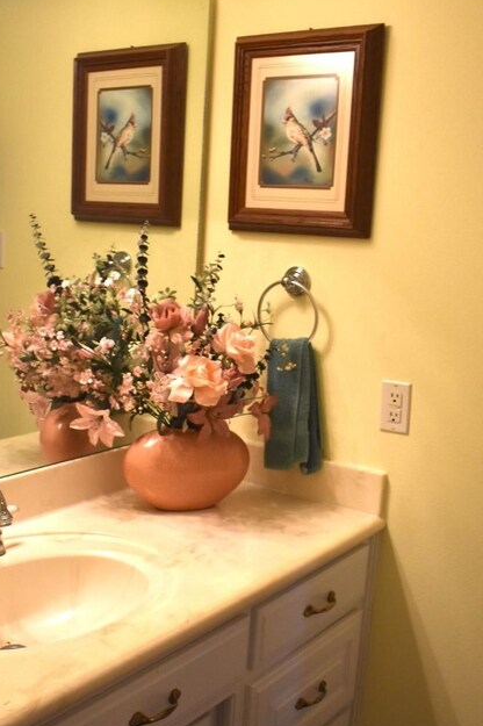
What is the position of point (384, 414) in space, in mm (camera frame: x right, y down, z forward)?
(320, 115, 1907)

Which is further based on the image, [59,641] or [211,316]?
[211,316]

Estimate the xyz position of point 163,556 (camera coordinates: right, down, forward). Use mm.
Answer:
(-147, 363, 1573)

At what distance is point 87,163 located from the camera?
187cm

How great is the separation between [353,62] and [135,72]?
50 cm

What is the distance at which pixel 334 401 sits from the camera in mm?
1975

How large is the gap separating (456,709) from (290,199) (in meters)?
1.21

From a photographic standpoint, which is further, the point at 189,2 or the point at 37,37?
the point at 189,2

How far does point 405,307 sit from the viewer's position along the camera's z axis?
1859mm

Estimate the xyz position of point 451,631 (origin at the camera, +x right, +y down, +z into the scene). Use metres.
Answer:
(0.46, 0.59, 1.89)

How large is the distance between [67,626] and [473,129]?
126 centimetres

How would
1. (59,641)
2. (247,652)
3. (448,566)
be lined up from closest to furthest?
(59,641)
(247,652)
(448,566)

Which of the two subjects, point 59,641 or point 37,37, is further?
point 37,37

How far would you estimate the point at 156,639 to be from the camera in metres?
1.26

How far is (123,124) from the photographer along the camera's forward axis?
1.95 meters

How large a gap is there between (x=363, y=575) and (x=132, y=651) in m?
0.82

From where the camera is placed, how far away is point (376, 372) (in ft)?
6.27

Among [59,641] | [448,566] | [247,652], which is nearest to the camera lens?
[59,641]

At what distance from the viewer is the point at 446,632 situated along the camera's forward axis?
74.5 inches

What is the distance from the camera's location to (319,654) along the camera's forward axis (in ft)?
5.90

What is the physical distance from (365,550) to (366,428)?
0.27 m

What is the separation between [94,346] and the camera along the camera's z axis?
5.88 feet

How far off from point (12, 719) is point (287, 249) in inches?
50.0
